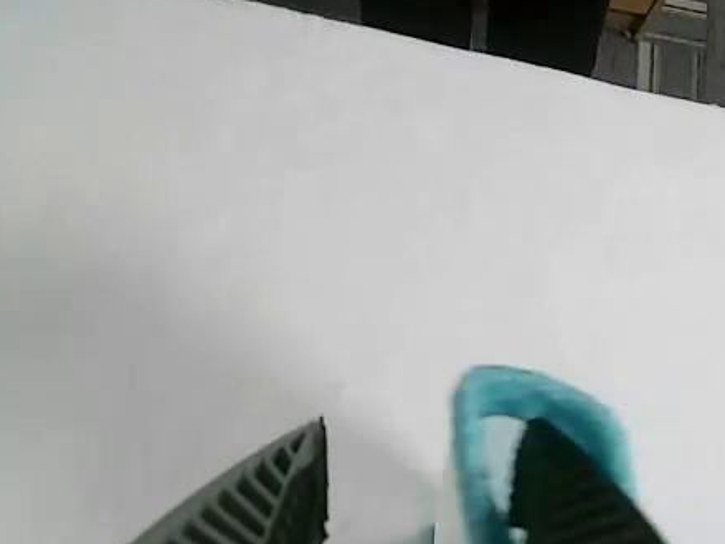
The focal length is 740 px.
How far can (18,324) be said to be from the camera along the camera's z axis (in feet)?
1.104

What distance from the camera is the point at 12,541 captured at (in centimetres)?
30.7

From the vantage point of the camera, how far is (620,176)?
0.367m

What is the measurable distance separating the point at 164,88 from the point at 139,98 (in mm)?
13

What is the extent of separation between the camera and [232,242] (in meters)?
0.352

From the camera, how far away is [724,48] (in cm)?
130.6

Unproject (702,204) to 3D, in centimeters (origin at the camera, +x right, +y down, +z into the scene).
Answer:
(16.5, -3.3, 36.3)

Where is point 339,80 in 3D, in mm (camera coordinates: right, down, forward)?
(-12, -97, 381)

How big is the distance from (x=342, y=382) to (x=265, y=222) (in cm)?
8.6

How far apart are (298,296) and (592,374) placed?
13.7 cm

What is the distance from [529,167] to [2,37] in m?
0.274

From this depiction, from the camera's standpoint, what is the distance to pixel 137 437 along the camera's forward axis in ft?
1.057

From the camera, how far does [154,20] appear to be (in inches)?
15.31

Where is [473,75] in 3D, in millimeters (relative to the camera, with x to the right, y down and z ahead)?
(57, -100, 383)

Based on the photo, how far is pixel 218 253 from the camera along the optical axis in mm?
350

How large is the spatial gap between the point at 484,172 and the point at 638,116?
0.278 feet

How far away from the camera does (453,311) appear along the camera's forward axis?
1.126 feet

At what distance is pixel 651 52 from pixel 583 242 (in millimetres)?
1087
